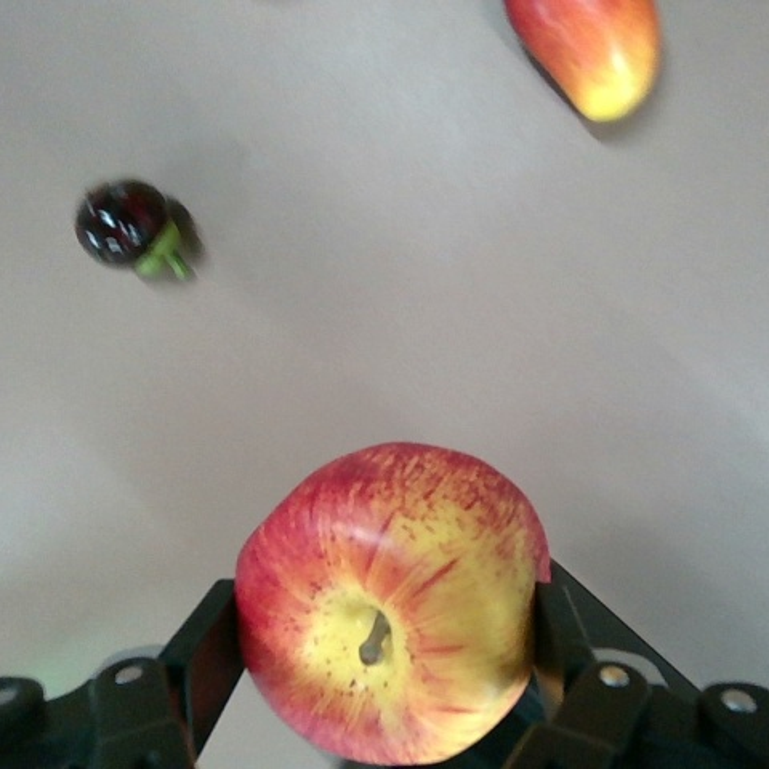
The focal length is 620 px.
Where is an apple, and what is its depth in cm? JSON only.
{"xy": [385, 583], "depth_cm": 12.4}
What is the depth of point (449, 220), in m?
0.400
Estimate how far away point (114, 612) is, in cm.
51.3
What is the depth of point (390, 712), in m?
0.126
